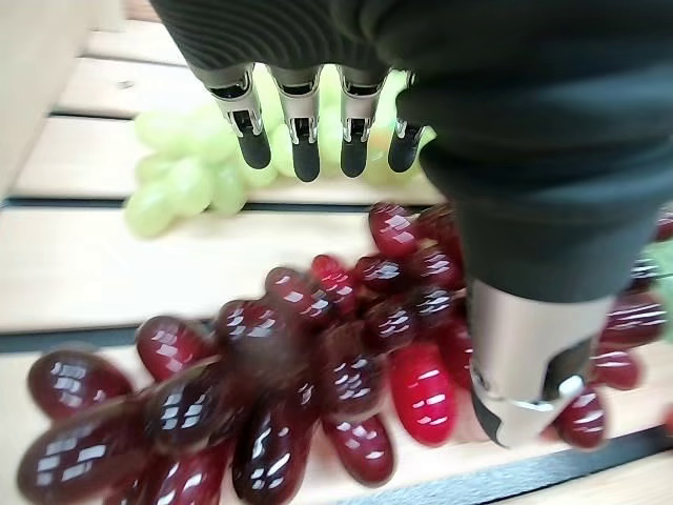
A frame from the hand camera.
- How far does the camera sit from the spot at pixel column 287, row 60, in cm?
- Around 7.8 centimeters.
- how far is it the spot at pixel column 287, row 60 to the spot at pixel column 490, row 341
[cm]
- Around 8.4 centimeters.
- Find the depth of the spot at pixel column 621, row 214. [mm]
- Around 52 millimeters.
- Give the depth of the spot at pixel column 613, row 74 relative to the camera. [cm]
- Around 4.2 centimeters.
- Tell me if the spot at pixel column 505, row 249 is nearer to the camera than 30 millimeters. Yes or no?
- No.
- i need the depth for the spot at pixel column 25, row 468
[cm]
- Around 9.1 centimeters.
